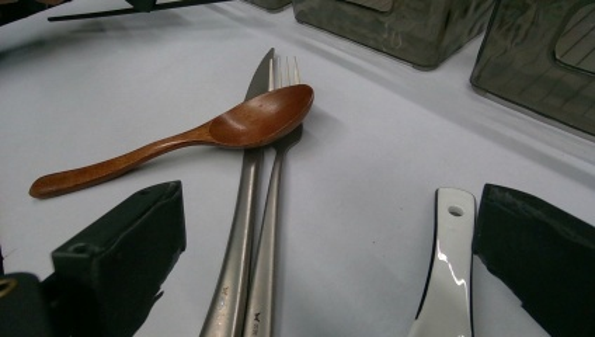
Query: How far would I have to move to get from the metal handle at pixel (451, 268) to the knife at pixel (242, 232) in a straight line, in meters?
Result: 0.091 m
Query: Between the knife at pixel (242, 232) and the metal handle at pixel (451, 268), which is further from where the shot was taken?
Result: the knife
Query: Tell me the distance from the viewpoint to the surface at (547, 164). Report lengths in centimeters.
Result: 14.9 cm
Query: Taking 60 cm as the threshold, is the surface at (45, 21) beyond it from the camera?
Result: no
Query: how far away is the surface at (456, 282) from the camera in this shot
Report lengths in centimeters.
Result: 10.9 cm
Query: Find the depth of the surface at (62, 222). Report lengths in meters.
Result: 0.173 m
